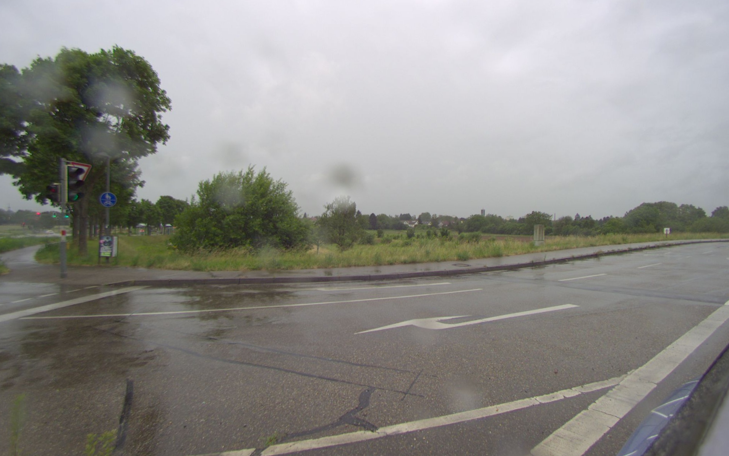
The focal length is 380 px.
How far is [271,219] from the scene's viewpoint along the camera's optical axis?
2329 centimetres

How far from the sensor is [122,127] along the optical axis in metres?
18.2

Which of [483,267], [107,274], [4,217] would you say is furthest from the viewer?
[483,267]

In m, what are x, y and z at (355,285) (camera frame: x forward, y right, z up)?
(10.38, -0.26, -1.51)

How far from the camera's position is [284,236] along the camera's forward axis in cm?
2156

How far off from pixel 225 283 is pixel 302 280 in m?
2.20

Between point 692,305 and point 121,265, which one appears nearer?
point 692,305

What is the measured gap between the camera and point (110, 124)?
18770 mm

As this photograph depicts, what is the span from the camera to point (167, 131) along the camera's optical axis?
2016 centimetres

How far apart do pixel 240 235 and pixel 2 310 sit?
13.5 m

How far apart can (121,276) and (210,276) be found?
303 centimetres

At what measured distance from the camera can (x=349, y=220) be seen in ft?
160

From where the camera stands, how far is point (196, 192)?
21967 mm

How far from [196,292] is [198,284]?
1.88 m

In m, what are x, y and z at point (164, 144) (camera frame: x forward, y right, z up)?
(19.45, -10.35, 4.15)

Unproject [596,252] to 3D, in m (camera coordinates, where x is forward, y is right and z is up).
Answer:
(20.22, 12.24, -1.25)

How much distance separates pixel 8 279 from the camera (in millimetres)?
11638

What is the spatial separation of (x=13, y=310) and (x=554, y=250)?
2171 cm

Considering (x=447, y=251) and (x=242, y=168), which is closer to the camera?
(x=447, y=251)

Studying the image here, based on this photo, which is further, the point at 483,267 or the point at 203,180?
the point at 203,180

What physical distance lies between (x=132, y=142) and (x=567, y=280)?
18.5 m

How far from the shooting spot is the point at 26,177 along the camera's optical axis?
1837cm

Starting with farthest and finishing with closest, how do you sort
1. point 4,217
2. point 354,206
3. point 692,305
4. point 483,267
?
point 354,206
point 483,267
point 692,305
point 4,217
